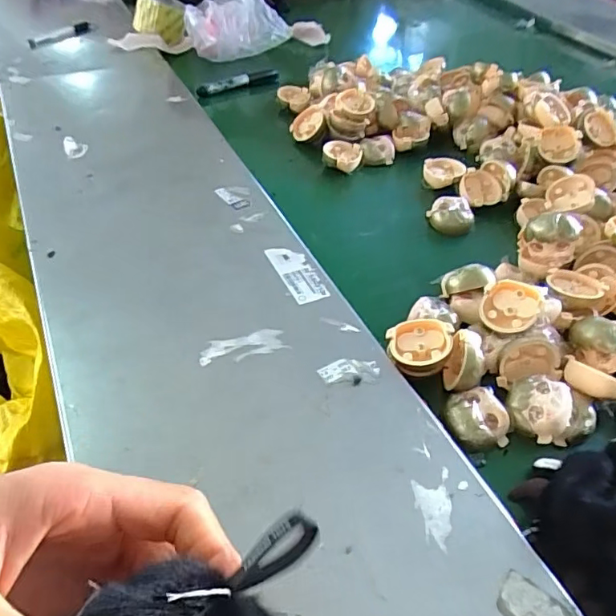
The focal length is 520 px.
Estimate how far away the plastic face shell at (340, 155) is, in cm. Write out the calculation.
Edge pixels: (322, 157), (362, 157)
Actual size ~ 5.1 cm
Size in pixels = 362 - 322 = 40 px
Distance = focal length * actual size / size in pixels = 520 * 5.1 / 40 = 66.3 cm
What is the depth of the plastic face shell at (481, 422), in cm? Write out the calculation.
Edge pixels: (444, 418), (509, 418)
Actual size ~ 5.0 cm
Size in pixels = 509 - 444 = 65 px
Distance = focal length * actual size / size in pixels = 520 * 5.0 / 65 = 40.0 cm
